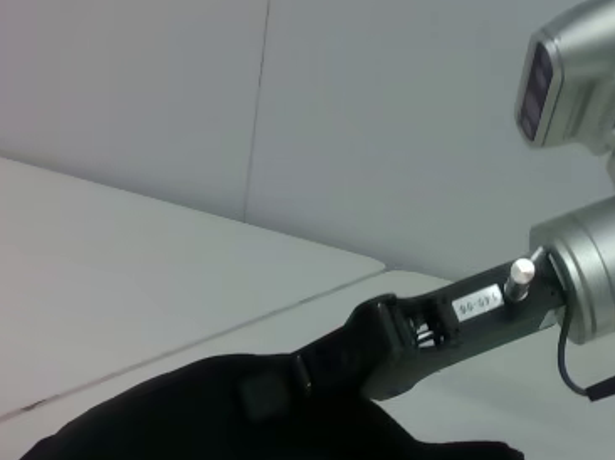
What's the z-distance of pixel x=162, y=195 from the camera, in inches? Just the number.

42.5

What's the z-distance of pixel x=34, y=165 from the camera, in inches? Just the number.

45.4

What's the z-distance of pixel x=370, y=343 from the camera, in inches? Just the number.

17.4

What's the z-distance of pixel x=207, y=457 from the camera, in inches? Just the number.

16.5

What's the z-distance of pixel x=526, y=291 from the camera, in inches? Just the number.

17.7

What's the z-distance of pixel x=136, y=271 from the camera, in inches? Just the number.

32.5

